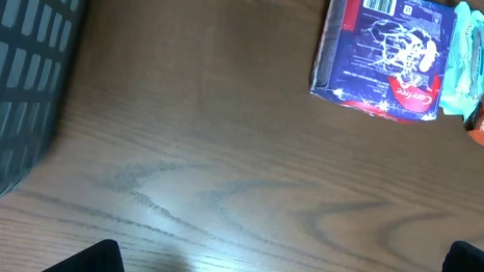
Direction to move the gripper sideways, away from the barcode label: left.
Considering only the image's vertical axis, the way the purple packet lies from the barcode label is down.
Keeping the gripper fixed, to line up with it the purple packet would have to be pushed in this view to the left.
